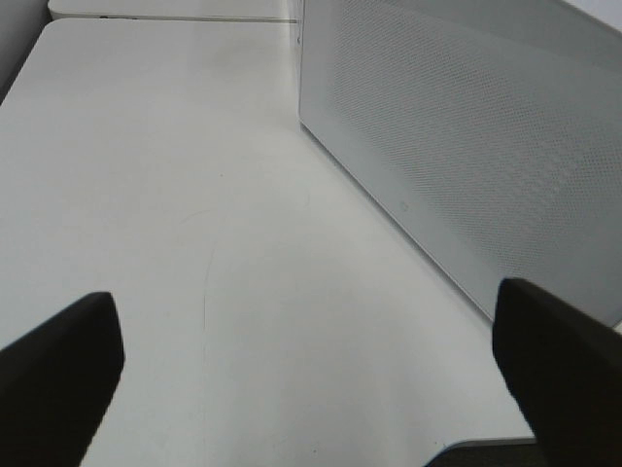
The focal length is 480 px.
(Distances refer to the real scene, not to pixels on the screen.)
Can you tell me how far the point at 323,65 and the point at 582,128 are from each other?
25.0 centimetres

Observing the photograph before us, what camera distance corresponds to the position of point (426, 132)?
36.6 cm

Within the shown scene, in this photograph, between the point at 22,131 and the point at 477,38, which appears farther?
the point at 22,131

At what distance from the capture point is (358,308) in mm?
406

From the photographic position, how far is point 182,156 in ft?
1.67

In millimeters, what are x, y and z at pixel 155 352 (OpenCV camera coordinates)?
(-118, 108, 372)

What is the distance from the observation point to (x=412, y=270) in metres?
0.43

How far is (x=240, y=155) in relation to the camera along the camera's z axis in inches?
20.30

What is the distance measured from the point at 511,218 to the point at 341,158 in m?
0.20

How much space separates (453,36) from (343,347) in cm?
24.1

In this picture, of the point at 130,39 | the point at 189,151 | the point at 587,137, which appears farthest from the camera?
the point at 130,39

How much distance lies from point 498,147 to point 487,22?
3.03 inches

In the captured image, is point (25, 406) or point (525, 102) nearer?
point (25, 406)

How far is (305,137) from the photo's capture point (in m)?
0.54

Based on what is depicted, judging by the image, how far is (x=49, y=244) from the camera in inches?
16.91

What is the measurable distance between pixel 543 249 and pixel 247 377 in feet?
0.75

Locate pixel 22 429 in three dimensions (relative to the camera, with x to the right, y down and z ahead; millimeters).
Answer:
(-49, 37, 82)

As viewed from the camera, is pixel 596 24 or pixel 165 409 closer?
pixel 596 24

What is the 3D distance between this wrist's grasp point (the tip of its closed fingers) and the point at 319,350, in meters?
0.27

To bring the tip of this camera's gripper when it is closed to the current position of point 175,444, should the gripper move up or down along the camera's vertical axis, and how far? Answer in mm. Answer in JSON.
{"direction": "down", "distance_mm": 127}

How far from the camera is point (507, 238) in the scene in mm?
338

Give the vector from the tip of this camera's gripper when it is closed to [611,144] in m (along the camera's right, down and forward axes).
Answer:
(0.155, -0.066, 0.127)

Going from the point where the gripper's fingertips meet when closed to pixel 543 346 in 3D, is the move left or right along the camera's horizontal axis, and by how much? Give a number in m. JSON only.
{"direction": "right", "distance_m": 0.049}

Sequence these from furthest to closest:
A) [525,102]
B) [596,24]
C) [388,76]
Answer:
1. [388,76]
2. [525,102]
3. [596,24]

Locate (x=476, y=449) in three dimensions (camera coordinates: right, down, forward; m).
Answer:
(0.119, 0.168, 0.344)

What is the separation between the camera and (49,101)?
1.822 feet

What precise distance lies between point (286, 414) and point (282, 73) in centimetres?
42.0
